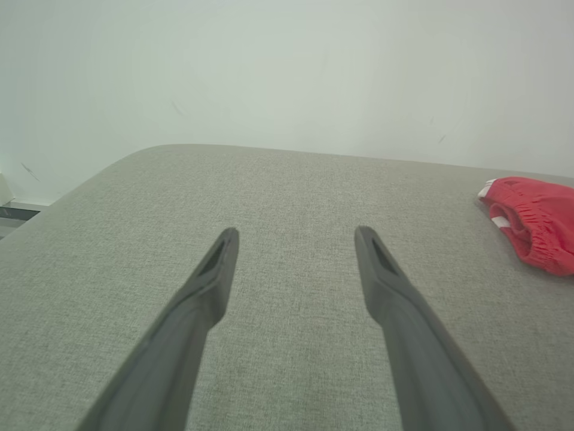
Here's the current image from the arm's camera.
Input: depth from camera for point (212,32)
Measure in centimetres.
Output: 57.2
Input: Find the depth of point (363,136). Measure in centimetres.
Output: 63.6
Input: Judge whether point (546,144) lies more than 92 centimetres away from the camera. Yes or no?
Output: No.
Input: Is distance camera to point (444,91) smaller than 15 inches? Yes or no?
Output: No.
